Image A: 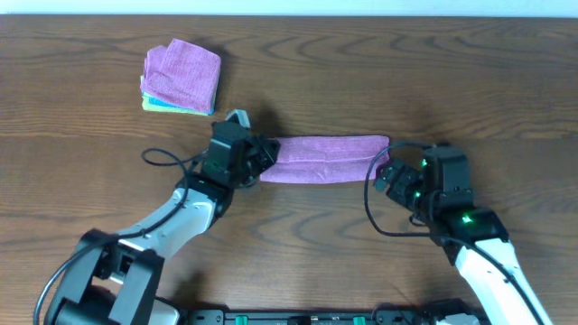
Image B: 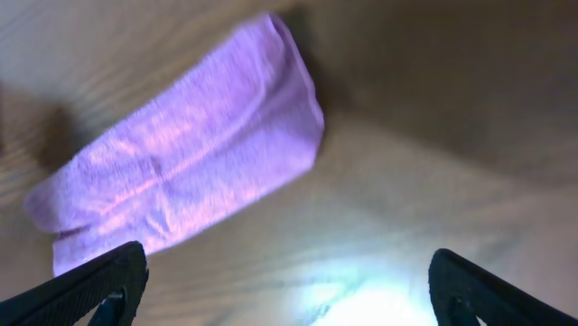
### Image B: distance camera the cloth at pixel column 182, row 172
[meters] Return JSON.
{"result_m": 0.223}

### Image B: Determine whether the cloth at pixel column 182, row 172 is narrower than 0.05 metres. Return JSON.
{"result": false}

